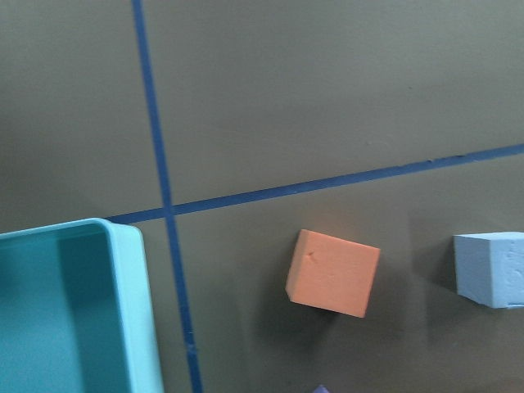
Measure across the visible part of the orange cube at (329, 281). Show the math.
Real size ≈ 5.9 cm
Edge pixels: (323, 308), (339, 239)
Size in pixels = √((339 − 323)² + (308 − 239)²) = 71 px
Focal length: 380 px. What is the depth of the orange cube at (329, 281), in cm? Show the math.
Depth = focal length × real size ÷ size in pixels = 380 × 5.9 ÷ 71 = 31.6 cm
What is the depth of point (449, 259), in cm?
38.2
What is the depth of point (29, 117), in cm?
36.8
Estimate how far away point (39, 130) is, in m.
0.368
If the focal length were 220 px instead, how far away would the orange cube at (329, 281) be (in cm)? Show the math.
Depth = focal length × real size ÷ size in pixels = 220 × 5.9 ÷ 71 = 18.3 cm
